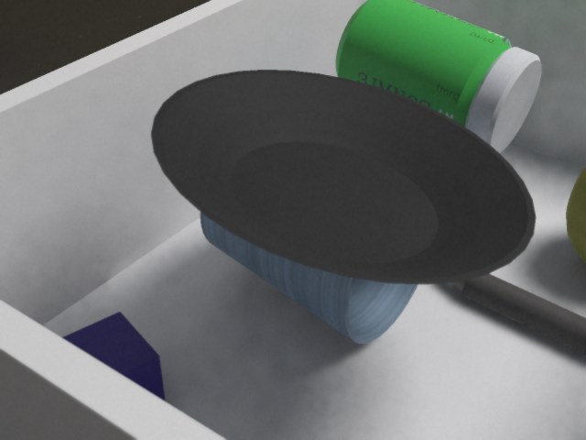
What is the distance between the plate located at (343, 177) and the jar located at (441, 66), measured point to point? Round it.
Answer:
About 4 inches.
What distance separates the spot at (252, 123) from the spot at (189, 148)? Round it.
Answer:
About 2 inches.
Need the farther of the plate located at (343, 177) and the jar located at (441, 66) from the camera.
Answer:
The jar.
Depth reading at the spot at (575, 404)? Round it.
Answer:
About 15 inches.
Is the spot at (252, 123) less than 10 inches away from where the picture was taken? Return a boolean.
Answer:
False
Tell me the distance from the viewpoint to the spot at (325, 247). Round it.
Answer:
About 12 inches.
